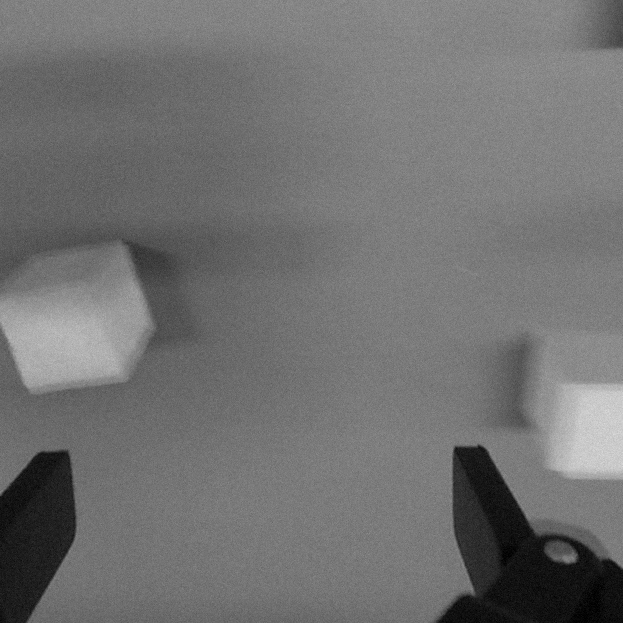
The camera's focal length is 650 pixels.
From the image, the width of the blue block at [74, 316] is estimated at 8 centimeters.
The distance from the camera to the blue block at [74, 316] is 34 centimeters.
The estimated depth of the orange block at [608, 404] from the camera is 35 centimeters.
